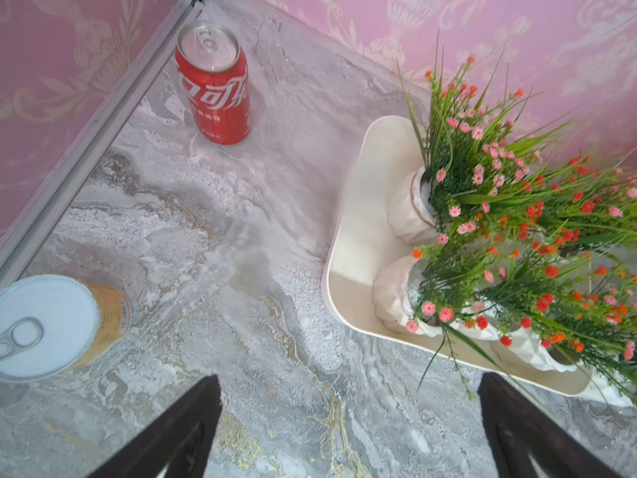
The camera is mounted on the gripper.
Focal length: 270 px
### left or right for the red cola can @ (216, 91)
left

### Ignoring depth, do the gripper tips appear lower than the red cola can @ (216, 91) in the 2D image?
yes

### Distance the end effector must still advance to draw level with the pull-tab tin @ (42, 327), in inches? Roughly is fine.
roughly 4 in

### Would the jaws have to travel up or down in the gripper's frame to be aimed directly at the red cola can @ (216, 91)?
up

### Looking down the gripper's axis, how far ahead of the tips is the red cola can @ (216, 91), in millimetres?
roughly 227 mm

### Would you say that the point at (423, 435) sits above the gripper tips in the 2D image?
no

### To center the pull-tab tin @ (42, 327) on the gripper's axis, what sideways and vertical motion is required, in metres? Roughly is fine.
0.24 m to the left and 0.07 m down

